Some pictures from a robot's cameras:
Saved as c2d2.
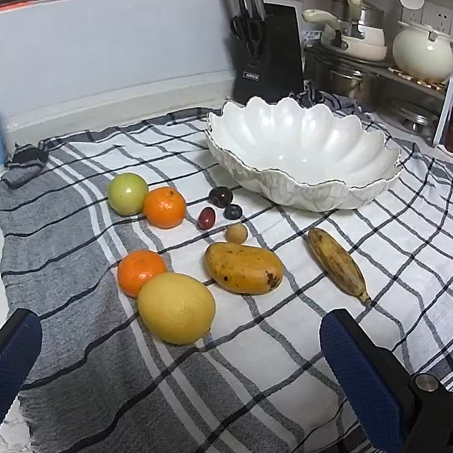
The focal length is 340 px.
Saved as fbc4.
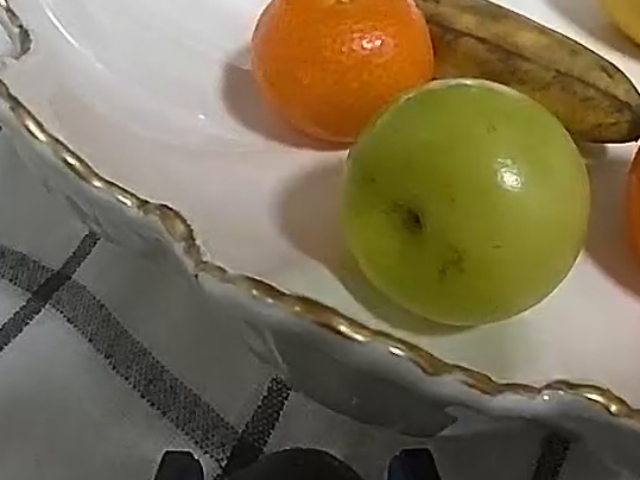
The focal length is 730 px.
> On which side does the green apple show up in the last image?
right
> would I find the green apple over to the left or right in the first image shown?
left
